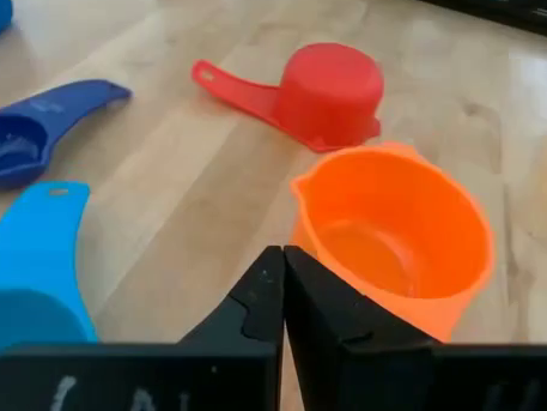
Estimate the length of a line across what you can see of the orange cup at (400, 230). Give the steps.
Real size ≈ 8.4 cm
Edge pixels: (314, 167), (479, 289)
Apparent size = √((479 - 314)² + (289 - 167)²) = 205 px
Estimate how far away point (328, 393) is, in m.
0.07
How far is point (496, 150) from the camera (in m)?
0.30
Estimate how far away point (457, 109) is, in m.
0.33
